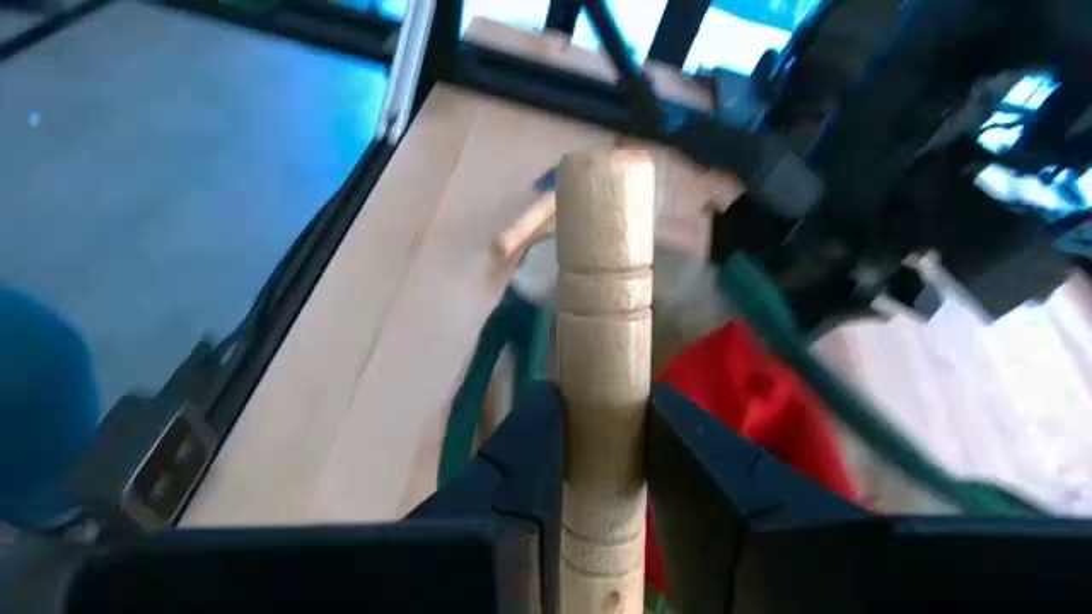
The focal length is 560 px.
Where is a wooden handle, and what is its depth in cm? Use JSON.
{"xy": [608, 178], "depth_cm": 8.8}
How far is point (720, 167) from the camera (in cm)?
20.3
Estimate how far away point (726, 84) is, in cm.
64.4
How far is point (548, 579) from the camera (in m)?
0.064
